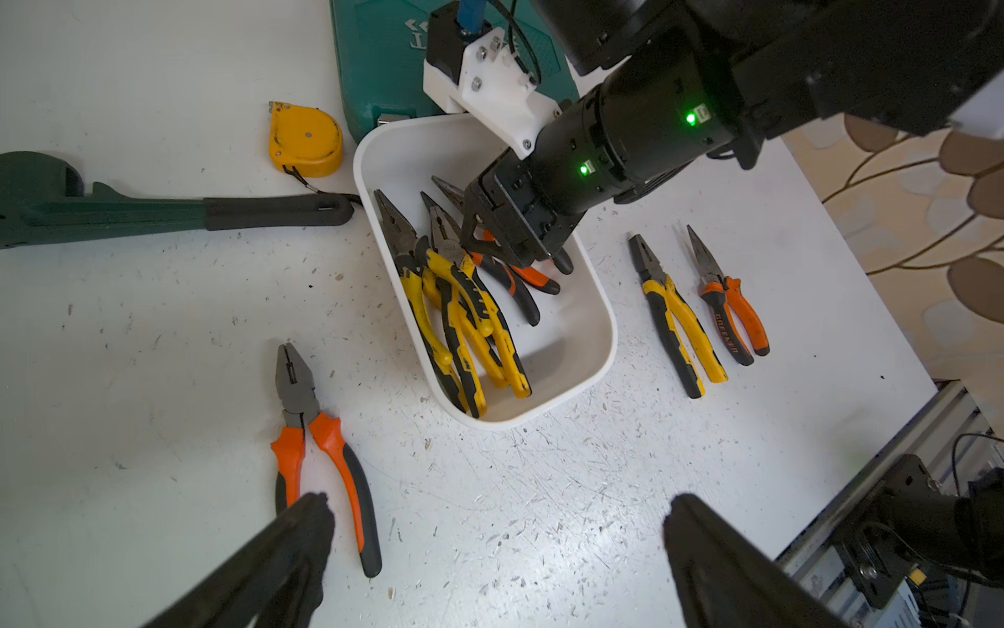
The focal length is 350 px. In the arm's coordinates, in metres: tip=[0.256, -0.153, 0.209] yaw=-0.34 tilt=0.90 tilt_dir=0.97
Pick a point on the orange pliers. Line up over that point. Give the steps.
Orange pliers: at (719, 293)
Spot straight below the gripper: (421, 482)
Error right in the picture: about 0.317 m
Error up in the picture: about 0.182 m
Picture right, in the arm's axes = (cos(yaw), sin(yaw)) = (cos(-0.34), sin(-0.34)) = (0.943, -0.333)
Picture up, in the arm's axes = (-sin(yaw), cos(yaw)) = (0.333, 0.943)
Move = error right * picture right + error up * picture up = 0.317 * (0.943, -0.333) + 0.182 * (0.333, 0.943) = (0.360, 0.066) m
Goal = tip + move = (0.256, -0.153) + (0.360, 0.066) = (0.616, -0.087) m
Length of the move = sqrt(0.360^2 + 0.066^2) = 0.366 m
Lined up before the move (within 0.02 m)? 0.366 >= 0.02, so no
